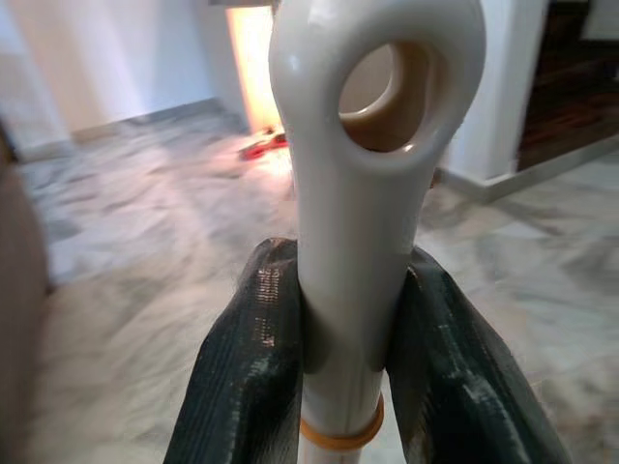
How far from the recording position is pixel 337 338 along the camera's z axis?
2.93 inches

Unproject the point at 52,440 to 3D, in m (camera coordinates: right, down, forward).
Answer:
(-0.593, 0.472, 0.888)

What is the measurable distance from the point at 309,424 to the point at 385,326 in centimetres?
3.0

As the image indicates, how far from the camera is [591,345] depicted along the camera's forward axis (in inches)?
36.59

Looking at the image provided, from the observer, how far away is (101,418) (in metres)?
0.916

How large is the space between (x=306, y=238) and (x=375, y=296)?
1.6 cm

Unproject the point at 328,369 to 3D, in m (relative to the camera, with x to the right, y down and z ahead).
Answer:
(0.003, 0.027, 0.077)

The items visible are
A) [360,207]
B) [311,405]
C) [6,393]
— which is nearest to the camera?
[360,207]

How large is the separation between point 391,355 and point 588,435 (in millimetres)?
987

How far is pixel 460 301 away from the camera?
7.1 cm

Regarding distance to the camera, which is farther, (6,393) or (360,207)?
(6,393)

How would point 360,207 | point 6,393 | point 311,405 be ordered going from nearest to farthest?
point 360,207, point 311,405, point 6,393

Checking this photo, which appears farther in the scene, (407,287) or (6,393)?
(6,393)

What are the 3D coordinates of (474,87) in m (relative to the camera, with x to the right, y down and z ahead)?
(0.027, -0.024, 0.065)

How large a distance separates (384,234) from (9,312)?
1.076 metres

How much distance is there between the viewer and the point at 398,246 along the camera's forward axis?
0.068 meters

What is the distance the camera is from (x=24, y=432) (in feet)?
2.970

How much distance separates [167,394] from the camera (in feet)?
3.106

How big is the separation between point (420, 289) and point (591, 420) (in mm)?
1012

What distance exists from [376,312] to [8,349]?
3.372 ft

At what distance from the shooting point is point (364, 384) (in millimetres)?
87

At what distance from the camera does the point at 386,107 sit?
6.5cm
